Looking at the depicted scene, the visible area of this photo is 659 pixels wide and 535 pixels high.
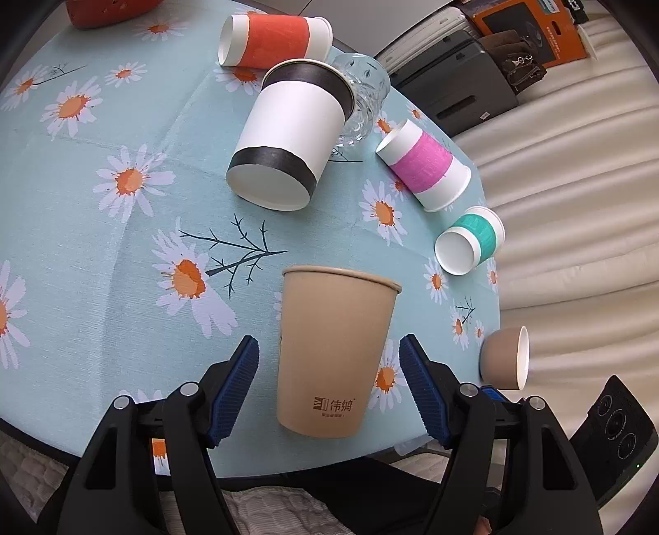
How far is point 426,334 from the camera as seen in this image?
0.836 ft

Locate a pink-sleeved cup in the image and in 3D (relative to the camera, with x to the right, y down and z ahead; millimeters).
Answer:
(424,164), at (95, -113, 229)

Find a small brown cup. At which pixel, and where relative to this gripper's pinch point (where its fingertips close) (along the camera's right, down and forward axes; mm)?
(505, 357), offset (244, 80, 151)

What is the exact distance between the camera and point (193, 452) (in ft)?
0.156

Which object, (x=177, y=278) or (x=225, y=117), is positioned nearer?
(x=177, y=278)

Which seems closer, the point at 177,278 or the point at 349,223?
the point at 177,278

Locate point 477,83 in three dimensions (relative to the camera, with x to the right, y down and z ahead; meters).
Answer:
(0.615, -0.804, 0.697)

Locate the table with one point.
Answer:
(103,254)

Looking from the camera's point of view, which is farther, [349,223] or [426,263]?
[426,263]

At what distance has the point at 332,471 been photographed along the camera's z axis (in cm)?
36.7

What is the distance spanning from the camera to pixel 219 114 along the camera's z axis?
0.512ft

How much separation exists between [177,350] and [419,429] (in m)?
0.245

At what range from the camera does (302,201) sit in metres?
0.150

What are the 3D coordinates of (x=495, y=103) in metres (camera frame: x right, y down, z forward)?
(0.740, -0.773, 0.763)

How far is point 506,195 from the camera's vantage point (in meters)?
0.843

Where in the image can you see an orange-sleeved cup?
[274, 39]

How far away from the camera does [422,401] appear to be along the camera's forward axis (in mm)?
83

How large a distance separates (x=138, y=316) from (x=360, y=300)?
0.396 feet

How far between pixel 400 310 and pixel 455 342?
12.1 centimetres

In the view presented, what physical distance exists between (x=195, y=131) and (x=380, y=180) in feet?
0.614

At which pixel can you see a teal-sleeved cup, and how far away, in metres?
(472, 239), 0.249 metres

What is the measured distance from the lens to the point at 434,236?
0.298m

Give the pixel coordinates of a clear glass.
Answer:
(364, 97)
